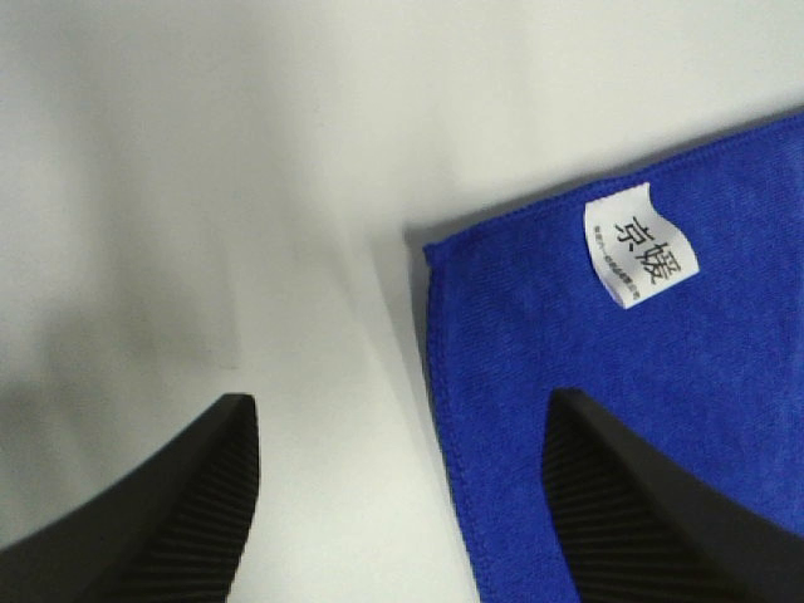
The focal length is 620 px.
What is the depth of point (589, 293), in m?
0.18
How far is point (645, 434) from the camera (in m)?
0.20
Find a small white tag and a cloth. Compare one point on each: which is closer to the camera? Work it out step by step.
Small white tag: at (641, 254), depth ≈ 17.5 cm
Cloth: at (699, 367), depth ≈ 20.0 cm
Compare the depths: 17.5 < 20.0
Answer: small white tag
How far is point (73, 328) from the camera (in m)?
0.13
